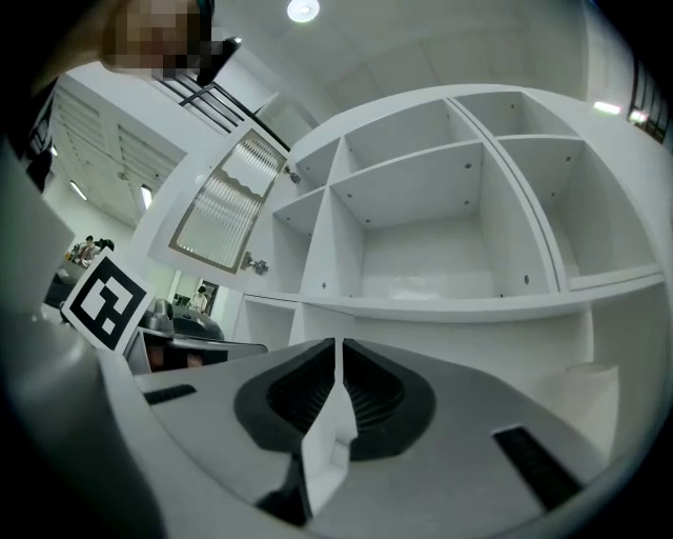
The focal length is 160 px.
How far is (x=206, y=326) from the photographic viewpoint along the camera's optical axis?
2.214ft

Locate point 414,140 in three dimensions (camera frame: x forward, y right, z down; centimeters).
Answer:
(50.4, 30.5, -49.7)

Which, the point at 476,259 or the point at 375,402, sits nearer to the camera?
the point at 375,402

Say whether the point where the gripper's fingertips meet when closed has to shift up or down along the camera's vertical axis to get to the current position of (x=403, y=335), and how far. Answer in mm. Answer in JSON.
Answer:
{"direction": "down", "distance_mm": 145}

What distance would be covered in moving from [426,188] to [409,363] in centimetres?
44.5

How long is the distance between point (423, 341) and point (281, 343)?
49.7 centimetres

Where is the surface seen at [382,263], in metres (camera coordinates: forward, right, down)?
(0.524, 0.148, -0.003)

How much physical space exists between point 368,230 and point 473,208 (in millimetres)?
369

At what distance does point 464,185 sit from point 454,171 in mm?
59

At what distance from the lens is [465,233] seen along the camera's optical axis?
1.316 feet

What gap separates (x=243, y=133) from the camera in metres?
0.480

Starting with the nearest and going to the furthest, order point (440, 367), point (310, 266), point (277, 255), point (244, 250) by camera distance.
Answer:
point (440, 367)
point (310, 266)
point (244, 250)
point (277, 255)

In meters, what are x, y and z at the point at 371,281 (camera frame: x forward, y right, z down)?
(0.520, 0.111, 0.056)

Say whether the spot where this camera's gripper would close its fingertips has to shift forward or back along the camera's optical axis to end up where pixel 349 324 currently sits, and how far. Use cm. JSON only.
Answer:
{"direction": "forward", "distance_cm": 35.5}

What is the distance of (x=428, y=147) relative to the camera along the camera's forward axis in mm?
513

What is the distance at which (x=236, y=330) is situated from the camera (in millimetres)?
434

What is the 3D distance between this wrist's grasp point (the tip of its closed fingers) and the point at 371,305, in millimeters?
138

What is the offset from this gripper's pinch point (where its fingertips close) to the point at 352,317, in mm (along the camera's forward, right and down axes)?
(372, 52, 111)

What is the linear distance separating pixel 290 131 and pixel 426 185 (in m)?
5.183

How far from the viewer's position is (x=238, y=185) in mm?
480

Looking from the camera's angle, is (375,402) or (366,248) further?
(366,248)

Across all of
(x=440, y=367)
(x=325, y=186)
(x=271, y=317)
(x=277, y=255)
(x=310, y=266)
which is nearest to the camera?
(x=440, y=367)

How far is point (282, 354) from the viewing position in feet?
0.270

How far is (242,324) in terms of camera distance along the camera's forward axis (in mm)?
451

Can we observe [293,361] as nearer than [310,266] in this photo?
Yes

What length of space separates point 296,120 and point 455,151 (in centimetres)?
505.2

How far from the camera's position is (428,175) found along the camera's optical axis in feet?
1.093
